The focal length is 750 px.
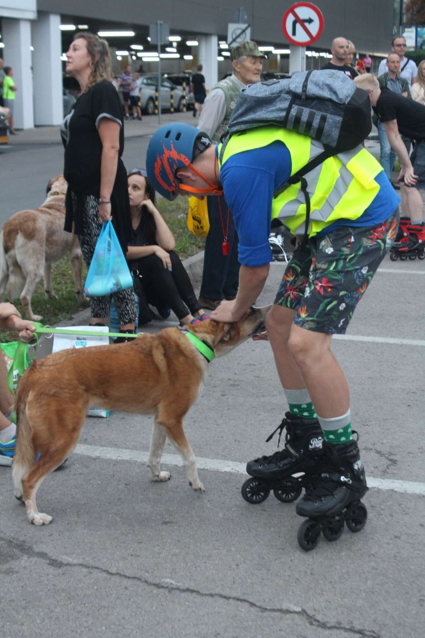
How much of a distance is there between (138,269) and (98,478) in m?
2.36

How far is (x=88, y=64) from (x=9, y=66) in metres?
22.5

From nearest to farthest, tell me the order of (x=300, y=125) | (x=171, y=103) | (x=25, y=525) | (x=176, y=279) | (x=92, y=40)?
(x=300, y=125) → (x=25, y=525) → (x=92, y=40) → (x=176, y=279) → (x=171, y=103)

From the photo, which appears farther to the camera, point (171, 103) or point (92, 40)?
point (171, 103)

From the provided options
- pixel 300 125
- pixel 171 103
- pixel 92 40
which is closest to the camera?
pixel 300 125

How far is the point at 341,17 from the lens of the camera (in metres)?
49.0

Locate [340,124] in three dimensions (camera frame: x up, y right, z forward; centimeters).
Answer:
(74, 48, 282)

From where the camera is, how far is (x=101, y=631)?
2580 millimetres

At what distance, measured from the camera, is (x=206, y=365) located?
11.7 ft

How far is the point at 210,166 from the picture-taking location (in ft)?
10.0

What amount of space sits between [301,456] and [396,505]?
0.50 metres

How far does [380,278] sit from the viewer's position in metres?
8.00

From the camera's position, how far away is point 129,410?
3609 millimetres

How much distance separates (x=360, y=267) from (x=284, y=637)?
4.65 feet

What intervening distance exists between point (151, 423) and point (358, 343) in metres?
2.15

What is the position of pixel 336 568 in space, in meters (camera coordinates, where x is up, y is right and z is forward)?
(-0.99, 0.49, 2.96)

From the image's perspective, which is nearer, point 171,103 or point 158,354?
point 158,354

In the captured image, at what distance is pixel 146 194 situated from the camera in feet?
19.7

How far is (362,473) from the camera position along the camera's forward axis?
3.20 metres

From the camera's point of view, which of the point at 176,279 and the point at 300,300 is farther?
the point at 176,279

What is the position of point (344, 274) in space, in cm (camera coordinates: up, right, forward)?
(18, 53, 299)

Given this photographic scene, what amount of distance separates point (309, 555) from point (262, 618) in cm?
48

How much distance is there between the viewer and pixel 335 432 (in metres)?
3.11
